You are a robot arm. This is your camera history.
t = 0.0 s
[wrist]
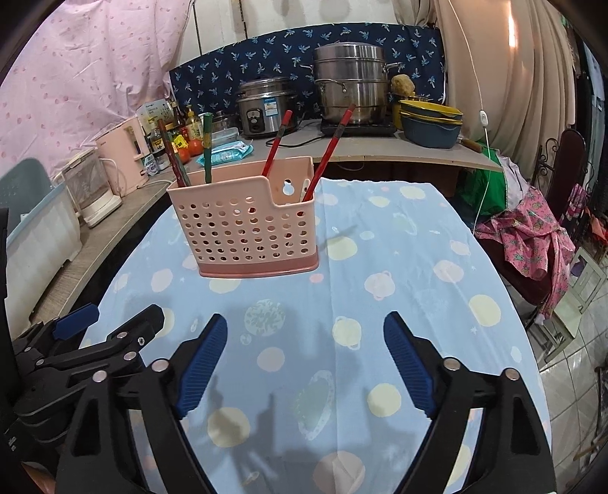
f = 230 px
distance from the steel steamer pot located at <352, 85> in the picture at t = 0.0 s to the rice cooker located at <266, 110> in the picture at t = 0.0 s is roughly 350 millimeters
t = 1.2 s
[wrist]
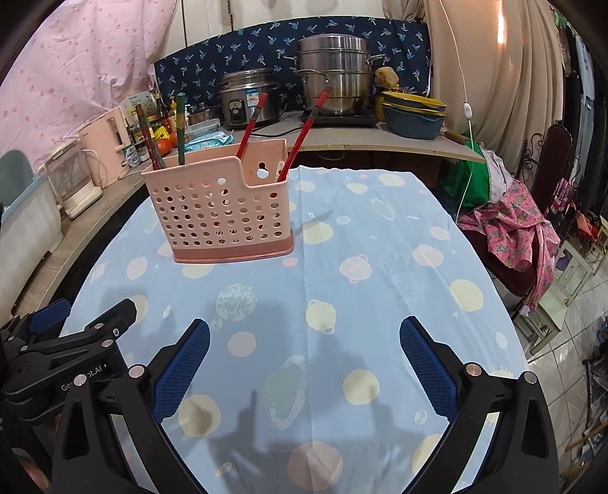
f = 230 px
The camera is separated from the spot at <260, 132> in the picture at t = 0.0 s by 854 millimeters.
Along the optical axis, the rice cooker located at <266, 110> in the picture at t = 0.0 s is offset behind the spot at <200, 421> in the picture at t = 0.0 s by 616 millimeters.
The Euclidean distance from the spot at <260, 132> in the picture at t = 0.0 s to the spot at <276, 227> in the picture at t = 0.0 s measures 746 millimeters.
